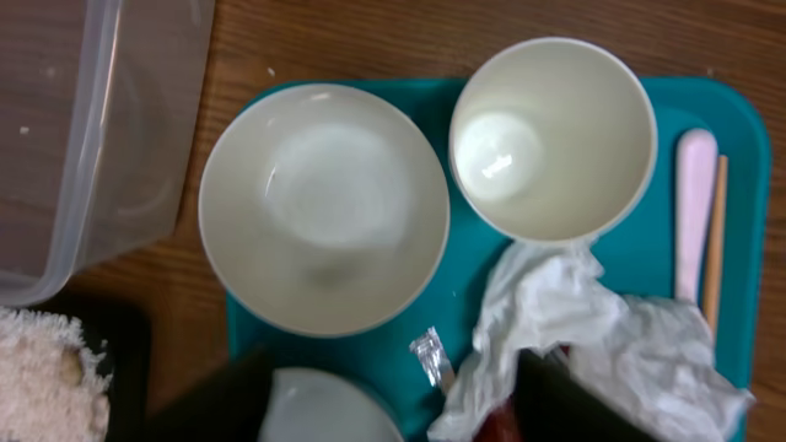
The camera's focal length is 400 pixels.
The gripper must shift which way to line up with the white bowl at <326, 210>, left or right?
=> left
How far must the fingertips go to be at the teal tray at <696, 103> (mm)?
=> 231 millimetres
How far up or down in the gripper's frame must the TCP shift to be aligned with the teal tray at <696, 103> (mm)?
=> 35 millimetres up
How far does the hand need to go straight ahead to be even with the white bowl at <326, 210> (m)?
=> 0.141 metres
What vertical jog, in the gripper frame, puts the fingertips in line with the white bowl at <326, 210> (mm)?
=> 25 millimetres down
